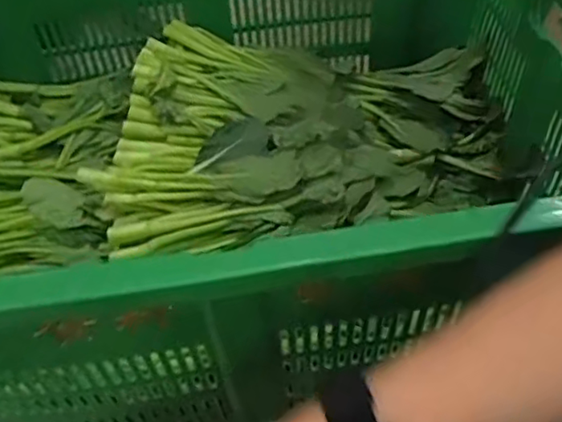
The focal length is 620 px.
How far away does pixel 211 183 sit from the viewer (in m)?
0.603

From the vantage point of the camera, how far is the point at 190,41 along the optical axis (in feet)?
2.401

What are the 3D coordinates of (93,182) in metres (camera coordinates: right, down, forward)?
(-0.176, -0.027, 0.593)

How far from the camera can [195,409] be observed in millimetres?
539

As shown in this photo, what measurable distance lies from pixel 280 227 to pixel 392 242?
240 mm

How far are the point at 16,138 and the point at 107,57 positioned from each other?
0.153m

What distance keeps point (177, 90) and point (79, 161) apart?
0.127 m

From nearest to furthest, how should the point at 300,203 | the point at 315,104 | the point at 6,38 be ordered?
the point at 300,203 < the point at 315,104 < the point at 6,38

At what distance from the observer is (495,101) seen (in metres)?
0.701

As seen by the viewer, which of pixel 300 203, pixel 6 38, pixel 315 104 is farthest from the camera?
pixel 6 38

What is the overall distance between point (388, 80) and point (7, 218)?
1.506 ft

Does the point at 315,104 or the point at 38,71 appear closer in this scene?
the point at 315,104

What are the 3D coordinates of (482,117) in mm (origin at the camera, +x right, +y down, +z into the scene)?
(236, -109, 718)

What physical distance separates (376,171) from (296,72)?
0.542 ft

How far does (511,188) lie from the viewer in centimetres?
69.7

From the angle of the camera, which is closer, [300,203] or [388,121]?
[300,203]

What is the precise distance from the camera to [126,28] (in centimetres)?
76.0

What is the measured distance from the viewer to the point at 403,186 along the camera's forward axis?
671mm

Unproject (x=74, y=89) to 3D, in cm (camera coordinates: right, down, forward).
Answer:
(-24.8, -14.6, 75.8)

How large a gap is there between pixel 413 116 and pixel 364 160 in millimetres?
127

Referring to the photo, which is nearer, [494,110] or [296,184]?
[296,184]

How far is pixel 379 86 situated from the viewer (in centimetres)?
76.6

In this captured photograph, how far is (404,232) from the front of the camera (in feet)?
1.193
